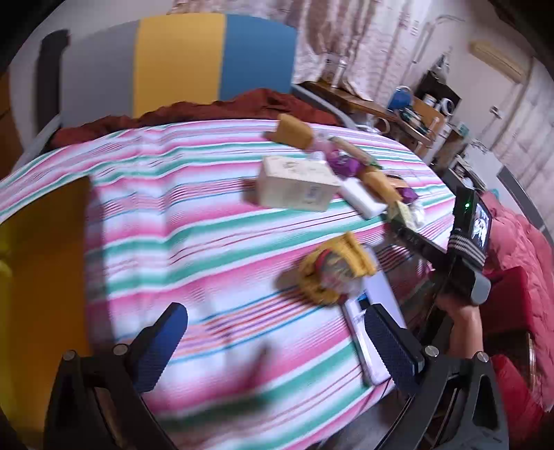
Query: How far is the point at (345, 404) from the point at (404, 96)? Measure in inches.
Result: 89.7 in
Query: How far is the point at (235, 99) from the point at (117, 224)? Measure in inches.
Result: 21.3 in
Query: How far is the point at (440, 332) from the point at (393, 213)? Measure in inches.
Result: 8.1 in
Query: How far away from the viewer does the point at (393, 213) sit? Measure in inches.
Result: 12.3 in
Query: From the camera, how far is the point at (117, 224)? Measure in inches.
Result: 7.8 in
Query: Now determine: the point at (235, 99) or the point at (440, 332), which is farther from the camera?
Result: the point at (235, 99)
